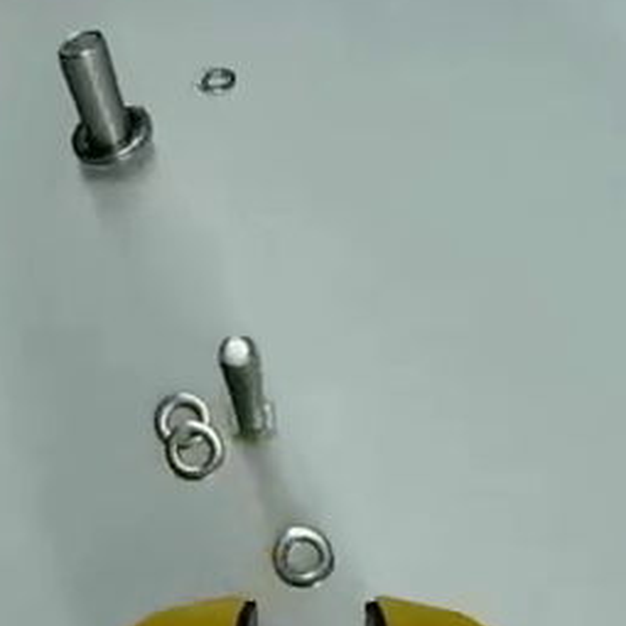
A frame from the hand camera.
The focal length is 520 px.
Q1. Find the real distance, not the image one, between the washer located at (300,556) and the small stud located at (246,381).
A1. 0.069m

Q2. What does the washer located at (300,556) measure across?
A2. 0.020m

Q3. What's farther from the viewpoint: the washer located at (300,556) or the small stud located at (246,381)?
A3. the washer

